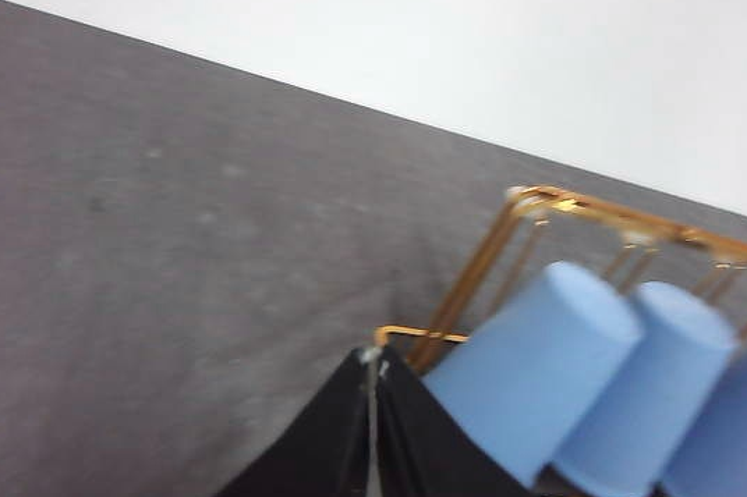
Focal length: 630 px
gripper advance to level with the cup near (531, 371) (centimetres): 16.8
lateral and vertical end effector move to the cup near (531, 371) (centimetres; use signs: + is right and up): (+7.9, -11.5)
